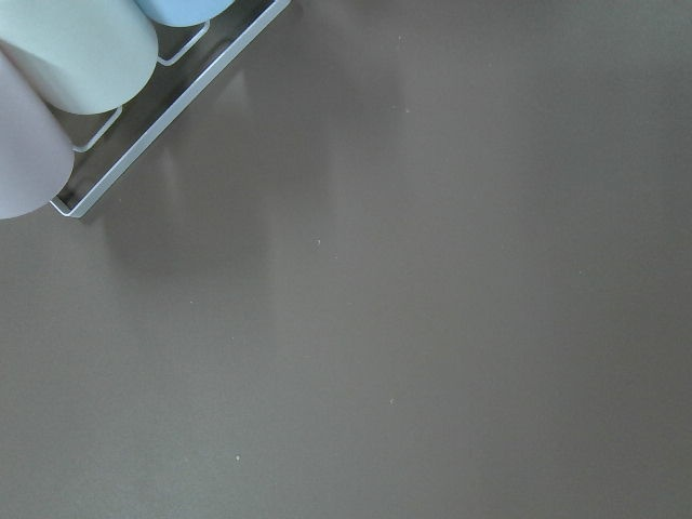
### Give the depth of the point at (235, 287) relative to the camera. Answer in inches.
14 inches.

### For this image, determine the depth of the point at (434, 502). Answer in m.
0.35 meters.

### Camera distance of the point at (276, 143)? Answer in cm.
36 centimeters.

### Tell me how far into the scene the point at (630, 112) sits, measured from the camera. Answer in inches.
14 inches.

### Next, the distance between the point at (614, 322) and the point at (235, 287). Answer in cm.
27 centimeters.

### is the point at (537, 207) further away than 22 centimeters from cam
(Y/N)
Y.

